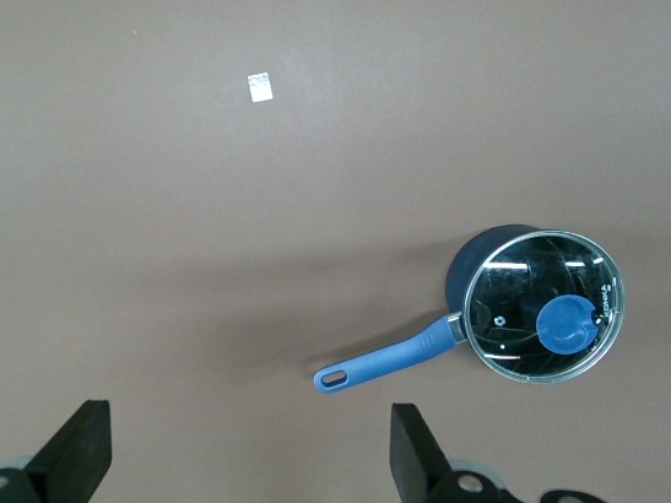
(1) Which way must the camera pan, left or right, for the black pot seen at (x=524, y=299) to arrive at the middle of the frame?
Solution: Right
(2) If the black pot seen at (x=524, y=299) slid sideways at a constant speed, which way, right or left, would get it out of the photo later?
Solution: Left
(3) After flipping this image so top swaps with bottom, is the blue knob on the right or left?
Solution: Right
